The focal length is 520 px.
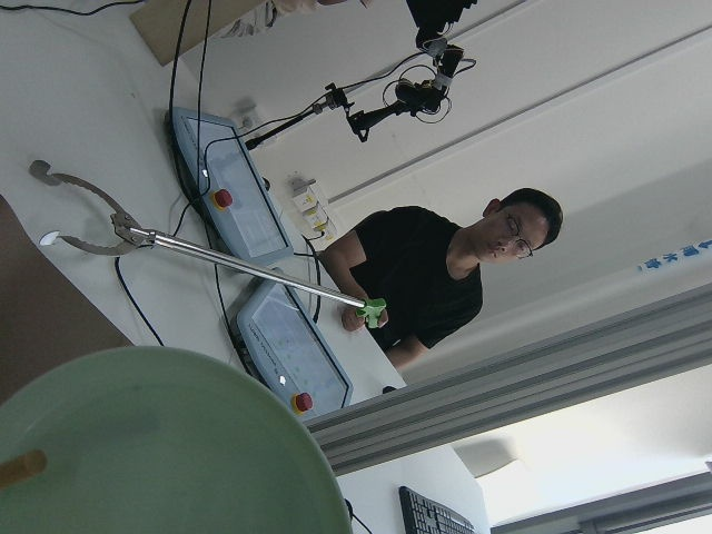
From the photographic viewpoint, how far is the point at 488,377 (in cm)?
42.5

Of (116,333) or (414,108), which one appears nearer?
(116,333)

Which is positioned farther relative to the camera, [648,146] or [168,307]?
[648,146]

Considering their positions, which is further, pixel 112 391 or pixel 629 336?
pixel 629 336

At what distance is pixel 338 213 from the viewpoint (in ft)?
8.106

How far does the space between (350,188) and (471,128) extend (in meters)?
0.593

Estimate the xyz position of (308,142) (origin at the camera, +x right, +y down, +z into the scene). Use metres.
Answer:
(-0.211, -0.562, 2.288)

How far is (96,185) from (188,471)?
1.752ft

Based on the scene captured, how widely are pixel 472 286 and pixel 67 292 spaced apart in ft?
4.211

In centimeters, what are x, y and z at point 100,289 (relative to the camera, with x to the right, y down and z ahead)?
(-29.4, 2.3, 59.5)

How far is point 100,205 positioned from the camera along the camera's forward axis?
64.5 centimetres

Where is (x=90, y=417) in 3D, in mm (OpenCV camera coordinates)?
(-117, 65, 227)

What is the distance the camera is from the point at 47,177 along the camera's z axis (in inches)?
22.56

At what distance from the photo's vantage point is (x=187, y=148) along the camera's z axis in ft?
2.717

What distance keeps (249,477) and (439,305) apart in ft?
4.491

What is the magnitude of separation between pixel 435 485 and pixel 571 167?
1551 millimetres

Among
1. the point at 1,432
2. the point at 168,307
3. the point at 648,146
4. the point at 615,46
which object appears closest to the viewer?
the point at 1,432

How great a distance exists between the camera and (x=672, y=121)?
2.126 m

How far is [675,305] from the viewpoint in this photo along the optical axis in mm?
381

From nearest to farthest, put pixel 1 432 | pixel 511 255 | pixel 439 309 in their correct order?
pixel 1 432, pixel 511 255, pixel 439 309

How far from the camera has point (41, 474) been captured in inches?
8.53

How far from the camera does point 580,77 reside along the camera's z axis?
81.20 inches

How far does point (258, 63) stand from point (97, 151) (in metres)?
1.617
